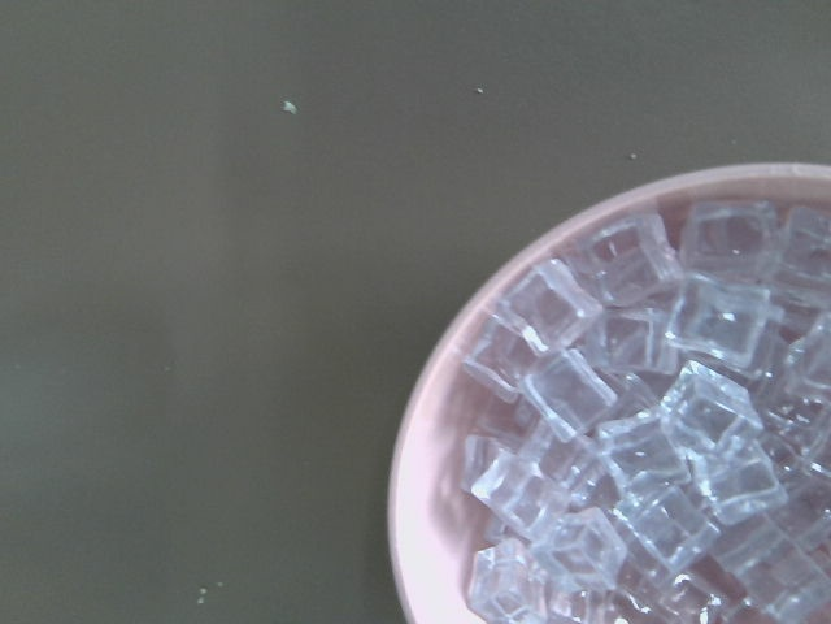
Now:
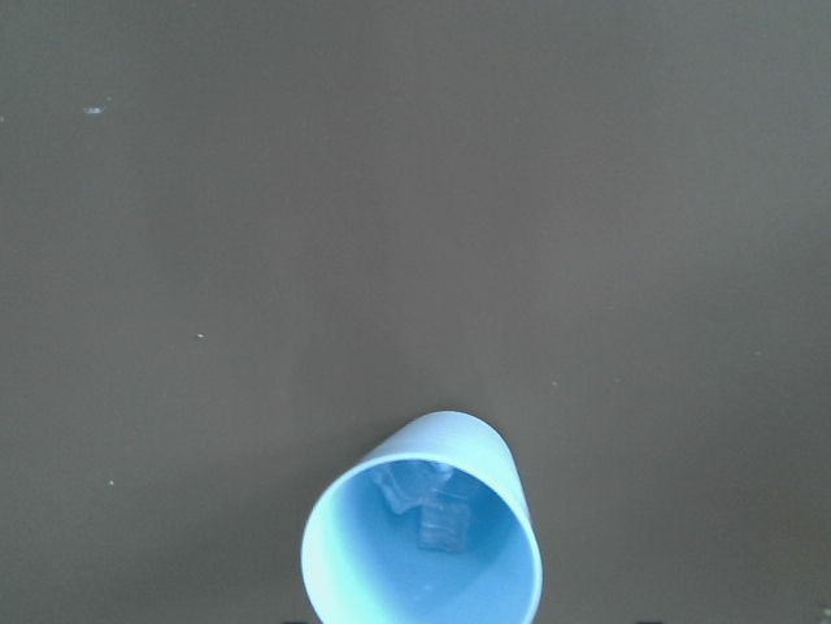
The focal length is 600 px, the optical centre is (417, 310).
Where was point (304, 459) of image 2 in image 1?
out of view
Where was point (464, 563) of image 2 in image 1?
out of view
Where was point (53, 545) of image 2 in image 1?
out of view
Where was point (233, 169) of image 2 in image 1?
out of view
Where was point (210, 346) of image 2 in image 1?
out of view
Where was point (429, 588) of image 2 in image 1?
out of view
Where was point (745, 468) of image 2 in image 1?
[153, 458]
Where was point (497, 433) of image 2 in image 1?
out of view
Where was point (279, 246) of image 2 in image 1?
out of view
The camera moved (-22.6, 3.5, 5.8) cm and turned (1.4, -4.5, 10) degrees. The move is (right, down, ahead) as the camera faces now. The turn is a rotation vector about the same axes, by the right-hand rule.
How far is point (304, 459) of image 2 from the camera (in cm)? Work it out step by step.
In image 1: out of view, so can't triangulate
Depth ≈ 28.4 cm
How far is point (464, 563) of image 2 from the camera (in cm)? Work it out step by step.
In image 1: out of view, so can't triangulate
Depth ≈ 24.7 cm
